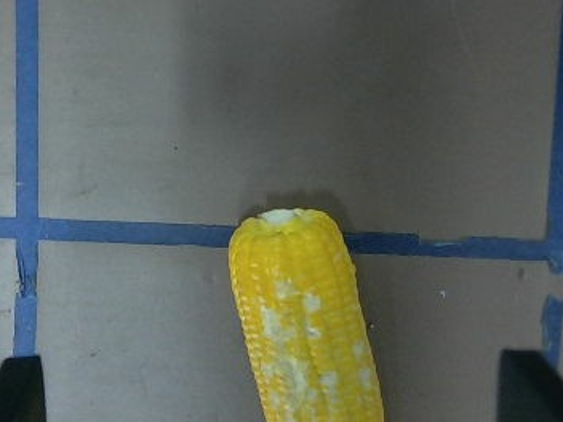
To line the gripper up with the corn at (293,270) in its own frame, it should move 20 mm to the right and 22 mm down.
